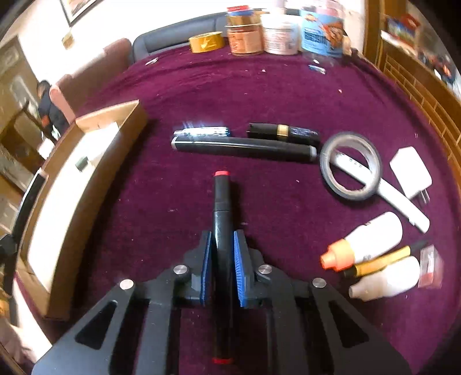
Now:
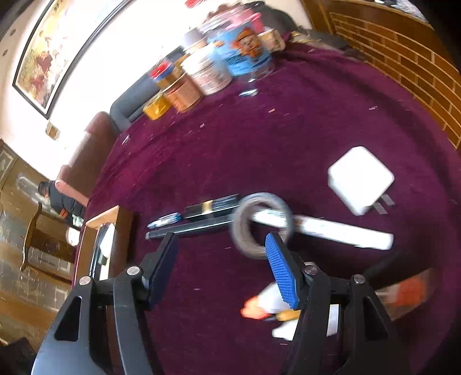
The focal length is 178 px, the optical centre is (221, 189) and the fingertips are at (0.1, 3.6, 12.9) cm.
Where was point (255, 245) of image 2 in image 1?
[339, 185]
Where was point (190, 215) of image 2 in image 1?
[256, 131]
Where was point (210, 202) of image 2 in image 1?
[286, 127]
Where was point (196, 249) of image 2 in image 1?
[250, 172]
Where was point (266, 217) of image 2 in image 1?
[347, 163]
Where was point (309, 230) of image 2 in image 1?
[382, 193]
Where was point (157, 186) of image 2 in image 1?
[195, 100]
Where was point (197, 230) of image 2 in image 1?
[264, 149]
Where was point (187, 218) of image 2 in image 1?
[251, 133]
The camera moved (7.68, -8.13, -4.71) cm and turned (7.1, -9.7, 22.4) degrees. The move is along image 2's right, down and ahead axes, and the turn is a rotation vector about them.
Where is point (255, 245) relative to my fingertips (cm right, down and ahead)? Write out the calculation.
Same point in image 1: (339, 185)
Lens distortion: too large to triangulate
Depth by eye ≈ 15.6 cm
Right of the camera ≈ 3.1 cm
Down from the camera ≈ 5.2 cm
Offset = (right, down, depth) − fingertips = (3.1, 5.2, 15.6) − (0.1, 3.6, 12.9) = (3.0, 1.6, 2.7) cm
Would the fingertips close on that exact spot? no
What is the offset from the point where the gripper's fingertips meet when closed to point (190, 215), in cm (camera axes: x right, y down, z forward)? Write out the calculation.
Same point in image 1: (256, 131)
Lens distortion: small
Without the rotation = (256, 131) rotated by (-7.1, 9.7, -22.4) degrees = (265, 138)
Shift in y = 138 − 215 = -77 px
Pixels from centre = 138 − 189 = -51 px
Depth = (focal length × move down − pixels from centre × move ahead) / shift = (178 × (-8.13) − (-51) × (-4.71)) / (-77) = (-1447.14 − 240.21) / (-77) = -1687.35 / (-77) = 21.9 cm
Right of the camera ≈ -4.0 cm
Down from the camera ≈ 3.2 cm
Offset = (right, down, depth) − fingertips = (-4.0, 3.2, 21.9) − (0.1, 3.6, 12.9) = (-4.1, -0.4, 9.0) cm
Would the fingertips close on that exact spot? no
